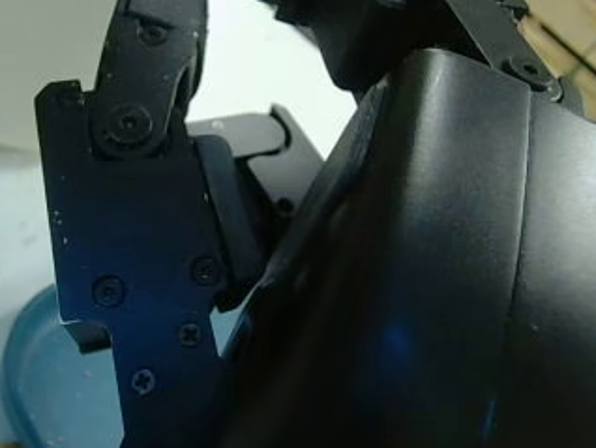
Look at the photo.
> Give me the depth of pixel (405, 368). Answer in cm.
Roughly 5.2 centimetres from the viewpoint.
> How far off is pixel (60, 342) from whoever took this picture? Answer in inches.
I'd estimate 7.1 inches.
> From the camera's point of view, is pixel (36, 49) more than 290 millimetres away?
Nope.
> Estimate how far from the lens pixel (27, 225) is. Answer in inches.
8.1 inches from the camera.
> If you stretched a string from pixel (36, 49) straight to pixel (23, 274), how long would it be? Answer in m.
Somewhere around 0.079 metres.
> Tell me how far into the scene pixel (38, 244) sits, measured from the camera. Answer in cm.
That's 20.3 centimetres.
